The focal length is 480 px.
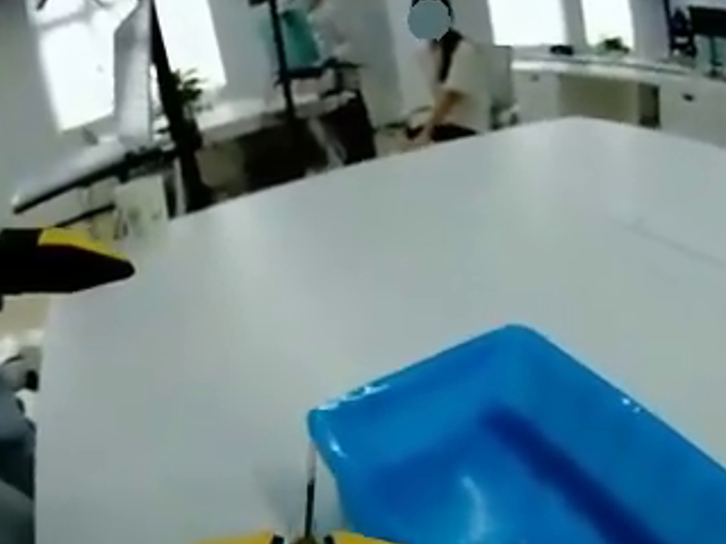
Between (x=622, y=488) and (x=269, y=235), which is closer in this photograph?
(x=622, y=488)

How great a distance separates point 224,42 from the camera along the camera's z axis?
3912 mm

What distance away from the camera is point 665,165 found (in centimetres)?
65.9

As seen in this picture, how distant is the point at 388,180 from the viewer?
700 millimetres

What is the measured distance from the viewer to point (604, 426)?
0.615ft

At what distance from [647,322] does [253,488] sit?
291 mm

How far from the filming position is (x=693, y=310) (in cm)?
31.3

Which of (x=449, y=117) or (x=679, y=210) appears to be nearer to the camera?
(x=679, y=210)

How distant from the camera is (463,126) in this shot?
214.7 centimetres

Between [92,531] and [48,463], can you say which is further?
[48,463]

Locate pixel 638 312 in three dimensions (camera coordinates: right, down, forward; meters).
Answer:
(0.211, 0.027, 0.322)

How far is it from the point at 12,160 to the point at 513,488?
14.669 feet

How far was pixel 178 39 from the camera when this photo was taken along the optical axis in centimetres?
371.3

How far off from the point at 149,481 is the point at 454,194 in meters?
0.49

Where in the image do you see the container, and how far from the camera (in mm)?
[542,495], 198 mm

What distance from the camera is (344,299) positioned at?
1.294ft

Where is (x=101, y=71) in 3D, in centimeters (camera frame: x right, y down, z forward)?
(-219.2, -178.8, 345.4)

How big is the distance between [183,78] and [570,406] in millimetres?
3142
